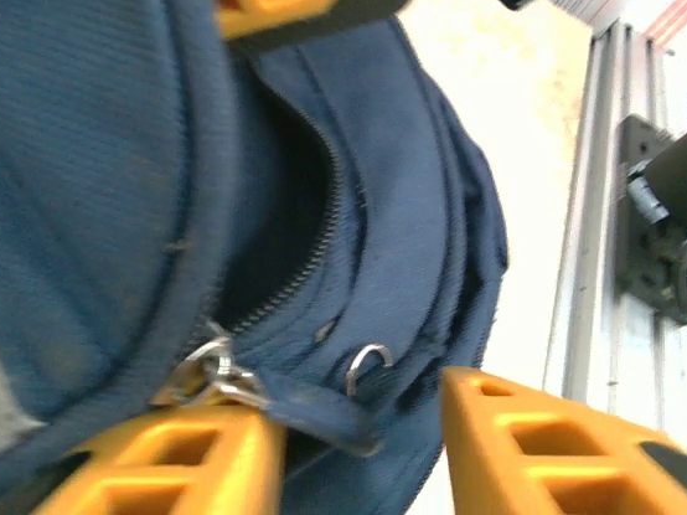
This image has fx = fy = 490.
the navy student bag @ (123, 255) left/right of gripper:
Left.
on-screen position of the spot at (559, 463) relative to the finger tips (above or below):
Below.
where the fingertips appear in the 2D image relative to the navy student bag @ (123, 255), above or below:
Below.
